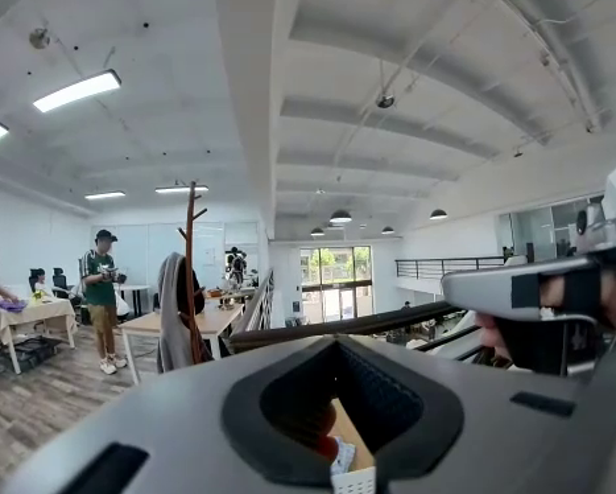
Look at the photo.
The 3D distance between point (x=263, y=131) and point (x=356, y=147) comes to 11 ft.
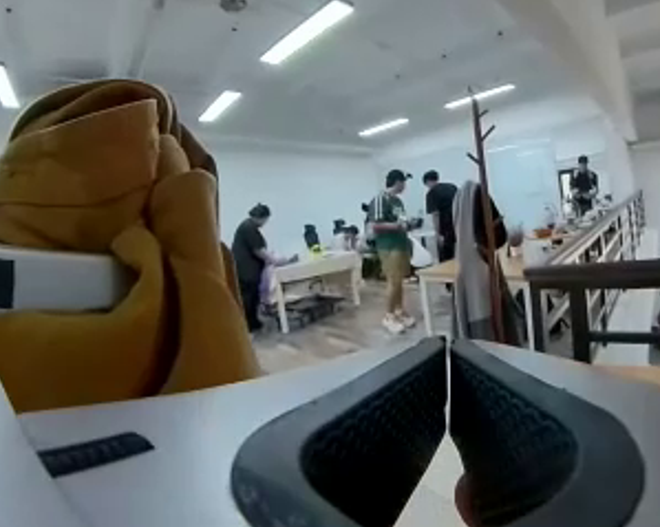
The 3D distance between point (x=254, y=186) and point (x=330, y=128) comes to 6 ft.
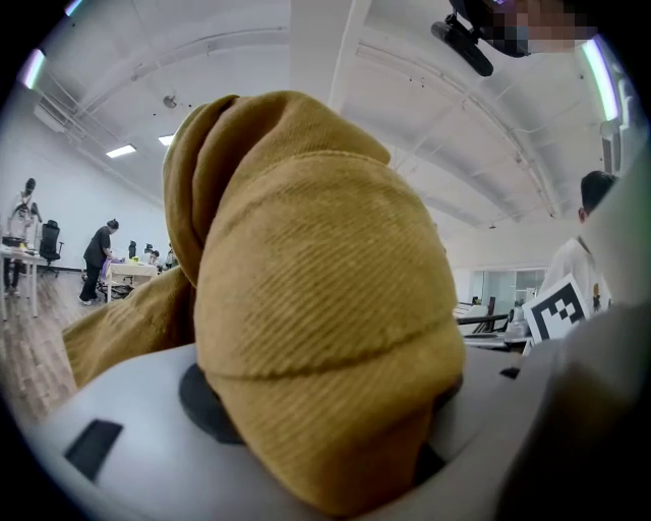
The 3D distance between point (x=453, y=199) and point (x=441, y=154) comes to 6 ft.
